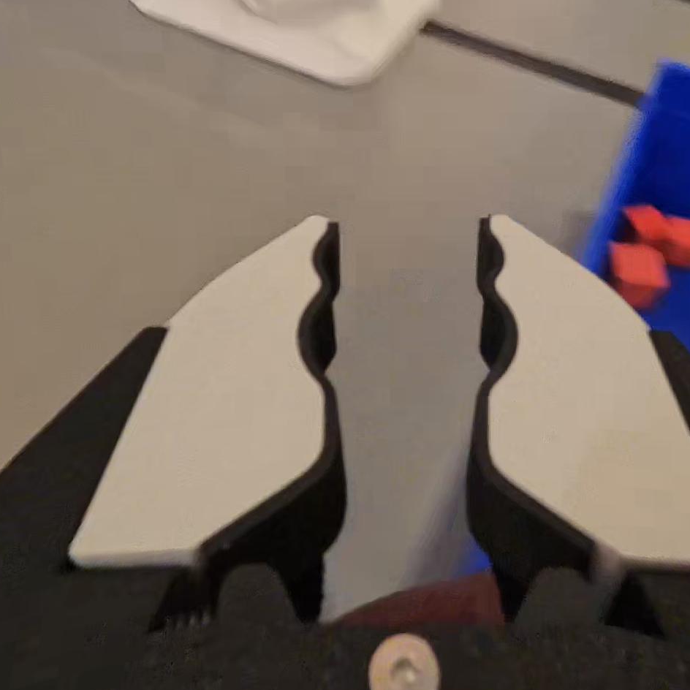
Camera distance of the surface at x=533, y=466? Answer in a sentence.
The surface at x=533, y=466 sits 7.2 centimeters from the camera.
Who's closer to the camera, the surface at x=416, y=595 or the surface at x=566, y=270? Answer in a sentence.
Of the two, the surface at x=416, y=595 and the surface at x=566, y=270, the one nearest the camera is the surface at x=566, y=270.
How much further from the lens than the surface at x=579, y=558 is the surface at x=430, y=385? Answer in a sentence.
Subtracting the depth of the surface at x=579, y=558 from that of the surface at x=430, y=385 gives 24.4 centimeters.
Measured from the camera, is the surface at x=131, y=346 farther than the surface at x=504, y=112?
No
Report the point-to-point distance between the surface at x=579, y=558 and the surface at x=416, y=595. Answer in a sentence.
The segment joining the surface at x=579, y=558 and the surface at x=416, y=595 has a length of 21.0 centimeters.
